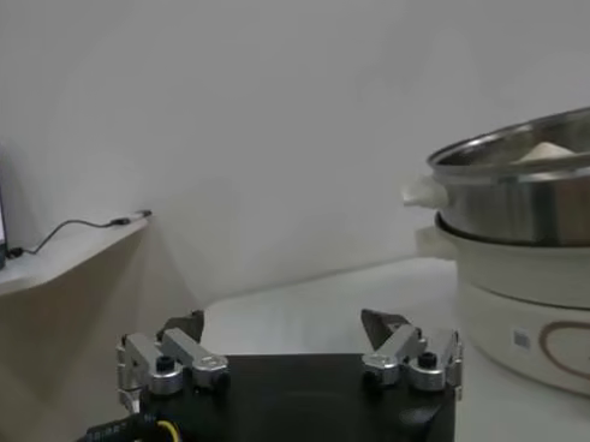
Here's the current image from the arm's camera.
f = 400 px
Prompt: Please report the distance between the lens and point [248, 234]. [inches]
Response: 31.4 inches

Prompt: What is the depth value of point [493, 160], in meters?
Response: 0.543 meters

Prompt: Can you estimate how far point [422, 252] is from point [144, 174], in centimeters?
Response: 56.6 centimeters

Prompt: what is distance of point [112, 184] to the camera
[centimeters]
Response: 78.6 centimeters

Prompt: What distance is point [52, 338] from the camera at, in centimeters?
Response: 87.8 centimeters

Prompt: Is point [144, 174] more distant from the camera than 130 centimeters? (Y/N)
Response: N

